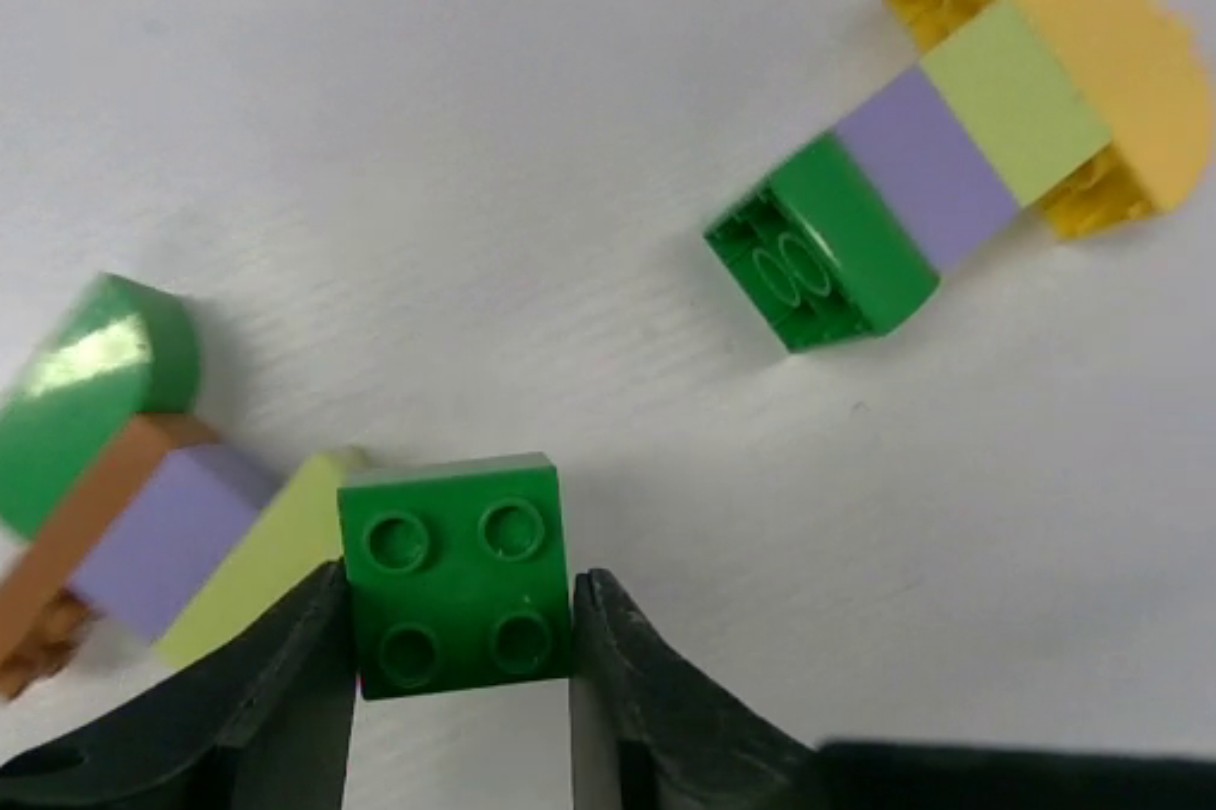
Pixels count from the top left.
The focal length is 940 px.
In a mirror-image copy of this photo, is the green lego located at (455, 545) to the left or right of the small square green brick located at (995, 72)? -> Right
Listing them right to left as the camera sees them, which should I name first, the small square green brick located at (995, 72) or the green lego located at (455, 545)? -> The small square green brick
To drag a selection box from the center of the green lego located at (455, 545) to the center of the small square green brick located at (995, 72) in top-origin pixel coordinates, would the y displacement be negative or positive? -> Negative
Which of the image's two halves, left or right, should you print if you want the brown oblong brick located at (25, 622) in the print? -> Left
